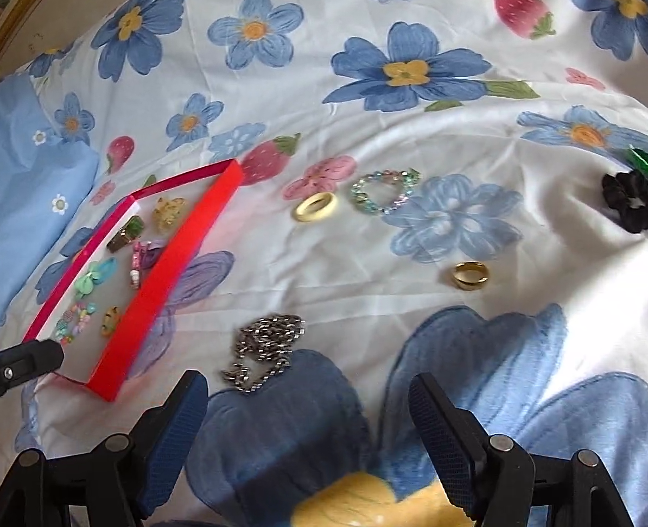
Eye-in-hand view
Depth-wise, how much farther is point x=145, y=82 than point x=388, y=69? Give it in mm. Leave out the unit.
81

Can you tell how far point x=169, y=70 is from the camera? Give it in mm. Leave out the unit.
562

Depth-wise, point x=200, y=108 or point x=75, y=311: which comes first?
point x=75, y=311

